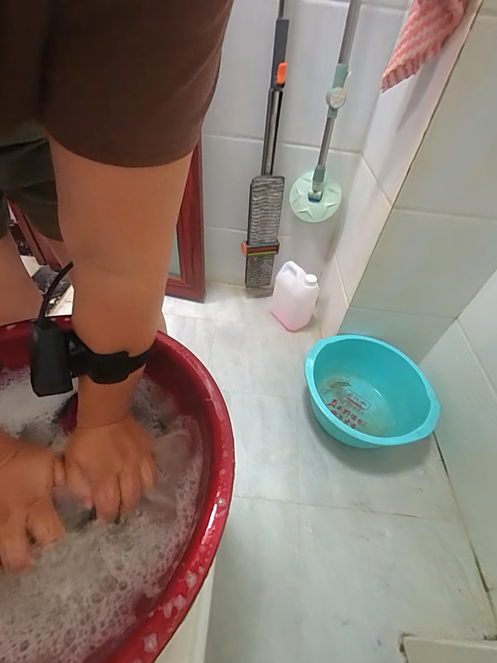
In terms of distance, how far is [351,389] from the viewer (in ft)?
3.260

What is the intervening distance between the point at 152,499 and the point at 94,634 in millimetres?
109

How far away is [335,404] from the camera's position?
0.962 meters

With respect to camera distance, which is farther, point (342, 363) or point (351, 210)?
point (342, 363)

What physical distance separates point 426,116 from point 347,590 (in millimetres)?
957

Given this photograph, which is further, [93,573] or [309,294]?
[309,294]

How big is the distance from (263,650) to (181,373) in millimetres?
610

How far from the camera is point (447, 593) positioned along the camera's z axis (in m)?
0.667

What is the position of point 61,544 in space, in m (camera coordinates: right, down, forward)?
(-0.177, 0.202, 0.291)

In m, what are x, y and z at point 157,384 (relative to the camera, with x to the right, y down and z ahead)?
(-0.124, 0.072, 0.417)

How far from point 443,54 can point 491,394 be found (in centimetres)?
68.7

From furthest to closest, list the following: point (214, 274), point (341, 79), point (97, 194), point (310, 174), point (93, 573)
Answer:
point (214, 274), point (310, 174), point (341, 79), point (93, 573), point (97, 194)

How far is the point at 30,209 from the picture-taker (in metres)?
0.486

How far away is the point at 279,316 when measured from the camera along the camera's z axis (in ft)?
3.704

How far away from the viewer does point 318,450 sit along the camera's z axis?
86.6 centimetres

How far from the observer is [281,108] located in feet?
2.678

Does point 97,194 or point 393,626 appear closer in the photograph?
point 97,194

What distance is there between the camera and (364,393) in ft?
3.332

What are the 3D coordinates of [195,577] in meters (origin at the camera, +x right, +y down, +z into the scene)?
(-0.039, 0.184, 0.230)

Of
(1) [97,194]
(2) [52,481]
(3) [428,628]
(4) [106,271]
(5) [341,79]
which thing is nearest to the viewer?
(1) [97,194]

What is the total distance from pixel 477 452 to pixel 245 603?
636 millimetres

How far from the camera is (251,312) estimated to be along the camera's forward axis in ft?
3.980

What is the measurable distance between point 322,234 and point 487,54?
553 mm
